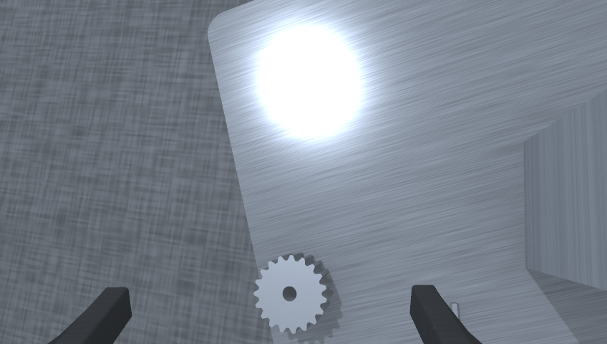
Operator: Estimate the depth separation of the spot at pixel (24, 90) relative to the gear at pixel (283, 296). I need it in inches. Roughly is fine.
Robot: 3
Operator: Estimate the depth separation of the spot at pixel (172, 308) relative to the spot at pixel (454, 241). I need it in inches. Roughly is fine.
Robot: 1
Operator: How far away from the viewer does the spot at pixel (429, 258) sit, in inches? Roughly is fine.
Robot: 7
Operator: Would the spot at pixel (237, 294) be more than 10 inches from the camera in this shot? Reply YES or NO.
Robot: NO
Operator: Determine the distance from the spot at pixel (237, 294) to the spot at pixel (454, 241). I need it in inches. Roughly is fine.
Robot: 4
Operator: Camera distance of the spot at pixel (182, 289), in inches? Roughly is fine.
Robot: 8
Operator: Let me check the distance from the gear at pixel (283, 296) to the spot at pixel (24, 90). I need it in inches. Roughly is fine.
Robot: 9
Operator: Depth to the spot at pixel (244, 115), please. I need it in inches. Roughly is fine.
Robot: 8
